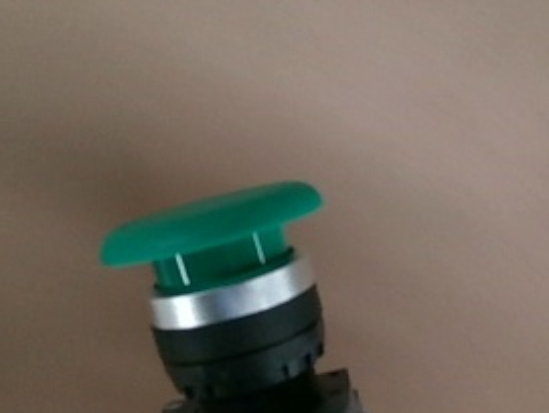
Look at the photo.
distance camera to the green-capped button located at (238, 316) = 13 cm
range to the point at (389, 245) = 30 cm
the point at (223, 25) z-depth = 30 cm
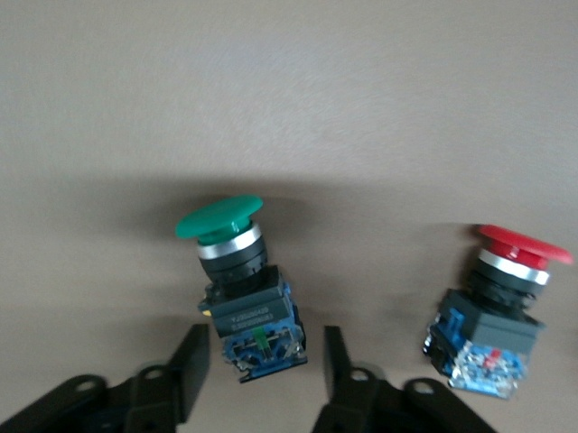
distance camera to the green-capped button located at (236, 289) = 15 cm
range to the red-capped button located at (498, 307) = 17 cm
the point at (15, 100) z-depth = 16 cm
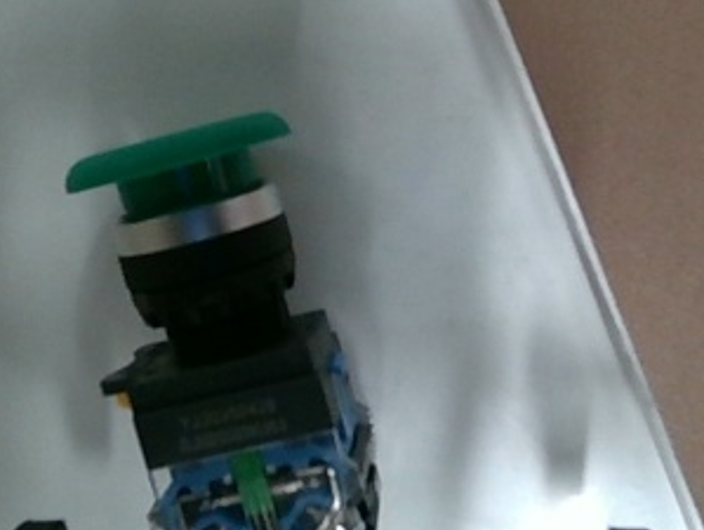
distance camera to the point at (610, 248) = 25 cm
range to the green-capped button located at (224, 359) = 16 cm
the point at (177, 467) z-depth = 16 cm
